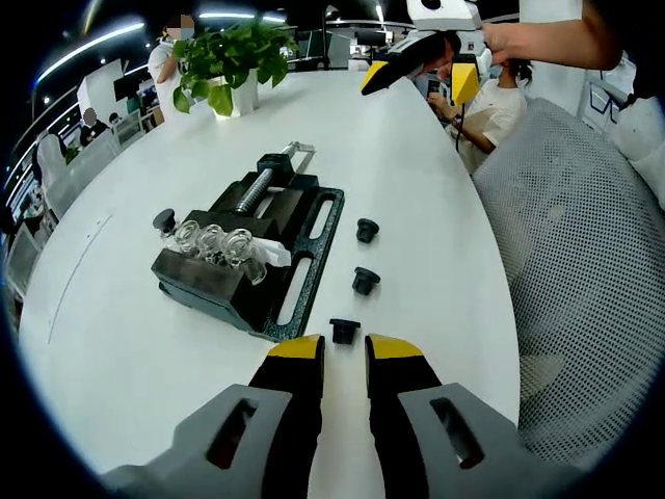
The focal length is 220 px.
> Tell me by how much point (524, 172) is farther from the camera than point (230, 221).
42 mm.
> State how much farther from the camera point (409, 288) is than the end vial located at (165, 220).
43 mm.
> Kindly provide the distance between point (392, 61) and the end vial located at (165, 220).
250 mm.
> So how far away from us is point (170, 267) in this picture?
112 mm.
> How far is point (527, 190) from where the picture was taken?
176 mm.
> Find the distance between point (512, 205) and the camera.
195 mm.
